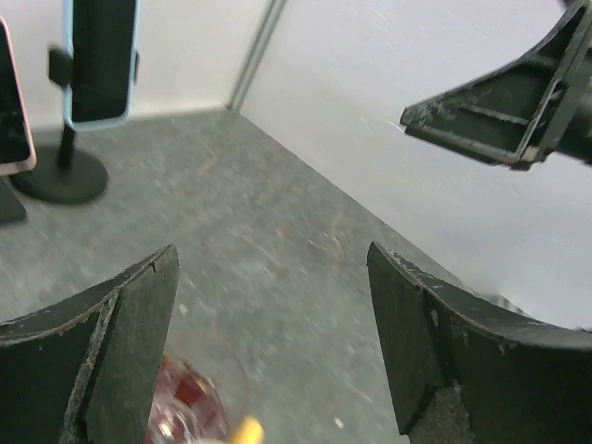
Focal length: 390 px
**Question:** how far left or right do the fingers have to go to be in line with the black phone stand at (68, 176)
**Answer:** 26.2 centimeters left

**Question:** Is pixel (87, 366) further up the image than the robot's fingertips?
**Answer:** no

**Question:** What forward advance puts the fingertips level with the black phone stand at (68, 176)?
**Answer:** about 26.1 centimeters

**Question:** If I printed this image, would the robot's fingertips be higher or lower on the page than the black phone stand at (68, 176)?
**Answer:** lower

